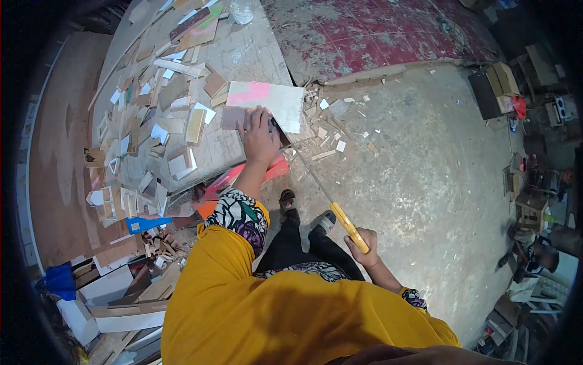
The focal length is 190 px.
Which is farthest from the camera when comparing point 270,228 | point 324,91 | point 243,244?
point 270,228

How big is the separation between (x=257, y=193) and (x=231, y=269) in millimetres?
213

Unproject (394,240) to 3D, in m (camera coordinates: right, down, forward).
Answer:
(0.687, 0.382, 1.224)

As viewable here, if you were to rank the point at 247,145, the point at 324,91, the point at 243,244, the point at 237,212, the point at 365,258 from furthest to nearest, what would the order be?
the point at 324,91 > the point at 247,145 > the point at 365,258 > the point at 237,212 > the point at 243,244

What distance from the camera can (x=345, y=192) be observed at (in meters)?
1.205

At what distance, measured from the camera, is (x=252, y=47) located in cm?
45.6

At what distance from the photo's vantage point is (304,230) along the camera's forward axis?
1.264 metres

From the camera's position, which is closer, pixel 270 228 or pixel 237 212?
pixel 237 212

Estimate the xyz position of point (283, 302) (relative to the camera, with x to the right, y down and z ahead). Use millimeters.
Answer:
(-23, 149, 212)

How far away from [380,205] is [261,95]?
1.041 metres

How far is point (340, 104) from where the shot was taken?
3.753ft

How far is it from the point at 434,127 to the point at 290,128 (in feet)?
4.141

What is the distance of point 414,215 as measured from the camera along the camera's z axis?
1.199 m

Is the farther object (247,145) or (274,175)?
(274,175)

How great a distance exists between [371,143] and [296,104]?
83.9 cm

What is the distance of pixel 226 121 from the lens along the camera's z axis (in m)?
0.481

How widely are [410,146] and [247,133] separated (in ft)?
3.781

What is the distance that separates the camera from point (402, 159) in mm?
1161

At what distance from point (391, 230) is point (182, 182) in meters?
1.295

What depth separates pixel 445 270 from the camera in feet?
4.099

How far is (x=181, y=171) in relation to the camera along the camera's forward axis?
48.1cm

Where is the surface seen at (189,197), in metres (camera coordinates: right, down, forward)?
(-0.421, 0.031, 0.609)

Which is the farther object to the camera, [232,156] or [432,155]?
[432,155]
